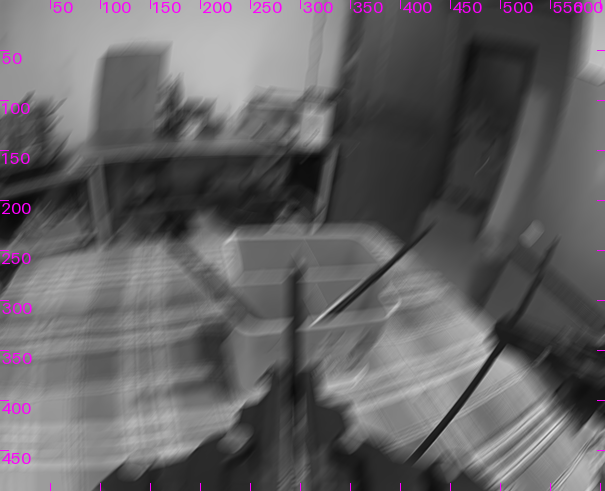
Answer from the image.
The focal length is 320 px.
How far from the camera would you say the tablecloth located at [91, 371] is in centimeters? Approx. 27.4 centimeters.
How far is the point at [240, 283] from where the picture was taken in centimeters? Approx. 26.8 centimeters.
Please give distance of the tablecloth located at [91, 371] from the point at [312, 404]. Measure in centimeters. Approx. 31.1 centimeters.
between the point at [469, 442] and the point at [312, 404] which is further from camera The point at [469, 442].
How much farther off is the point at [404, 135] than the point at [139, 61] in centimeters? Approx. 55.1 centimeters.
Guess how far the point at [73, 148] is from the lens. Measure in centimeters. Approx. 121.4 centimeters.
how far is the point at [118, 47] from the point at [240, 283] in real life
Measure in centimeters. Approx. 152.7 centimeters.
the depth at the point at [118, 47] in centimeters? Approx. 110.7 centimeters.
